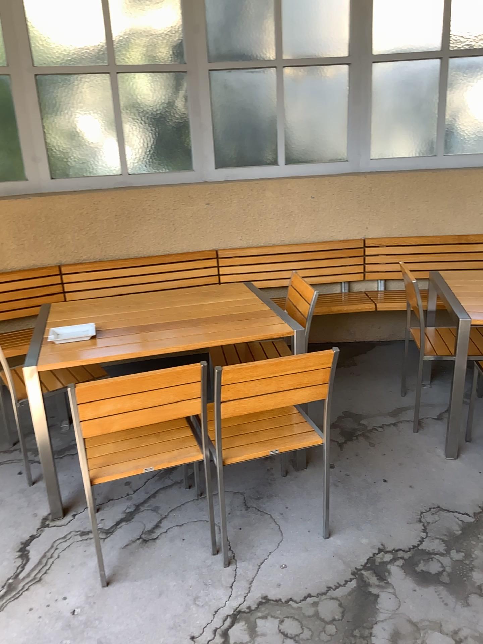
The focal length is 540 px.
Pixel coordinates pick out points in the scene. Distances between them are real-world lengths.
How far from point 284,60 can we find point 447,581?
3282mm

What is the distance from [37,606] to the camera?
75.4 inches

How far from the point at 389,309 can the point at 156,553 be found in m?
2.30

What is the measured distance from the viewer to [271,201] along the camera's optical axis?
388 cm

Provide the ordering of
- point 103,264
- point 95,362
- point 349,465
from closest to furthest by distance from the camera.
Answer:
1. point 95,362
2. point 349,465
3. point 103,264

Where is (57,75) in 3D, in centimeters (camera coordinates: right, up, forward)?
(-119, 156, 348)

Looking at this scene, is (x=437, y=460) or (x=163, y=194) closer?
(x=437, y=460)

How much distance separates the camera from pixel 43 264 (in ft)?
11.8

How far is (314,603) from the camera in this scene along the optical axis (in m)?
1.87

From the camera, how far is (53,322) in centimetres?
254

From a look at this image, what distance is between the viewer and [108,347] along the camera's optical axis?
2305mm

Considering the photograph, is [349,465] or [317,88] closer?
[349,465]

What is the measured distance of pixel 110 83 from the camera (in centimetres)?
358

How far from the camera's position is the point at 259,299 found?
3244 millimetres

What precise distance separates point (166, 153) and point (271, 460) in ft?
7.52

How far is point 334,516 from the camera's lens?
2289 mm

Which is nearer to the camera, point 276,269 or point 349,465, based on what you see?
point 349,465

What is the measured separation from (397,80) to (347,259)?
1.29 metres

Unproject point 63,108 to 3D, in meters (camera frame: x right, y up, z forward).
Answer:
(-1.18, 1.37, 3.55)

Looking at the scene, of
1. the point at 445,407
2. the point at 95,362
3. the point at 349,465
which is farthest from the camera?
the point at 445,407

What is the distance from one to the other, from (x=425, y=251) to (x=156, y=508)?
8.73 feet

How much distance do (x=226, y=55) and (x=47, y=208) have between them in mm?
1614

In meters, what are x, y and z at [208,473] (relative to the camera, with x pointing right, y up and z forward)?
(-0.14, -0.68, 2.30)
